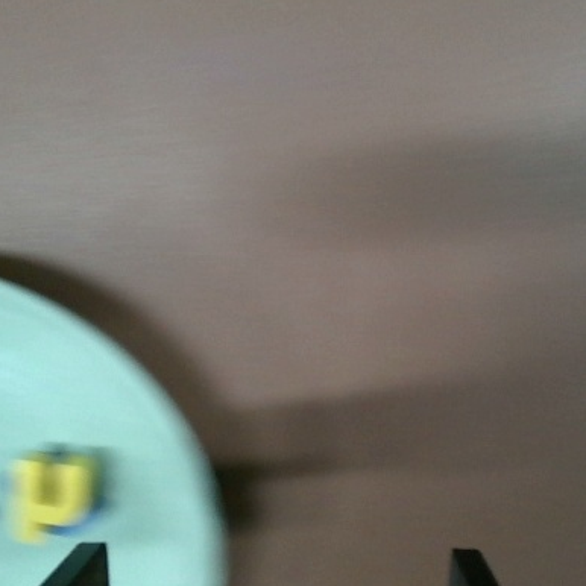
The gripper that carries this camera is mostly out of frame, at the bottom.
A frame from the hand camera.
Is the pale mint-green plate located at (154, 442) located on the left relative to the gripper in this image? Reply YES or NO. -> YES.
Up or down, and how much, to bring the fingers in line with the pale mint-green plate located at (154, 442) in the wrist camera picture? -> Up: 0.028 m.
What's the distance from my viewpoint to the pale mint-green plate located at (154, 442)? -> 0.208 m.
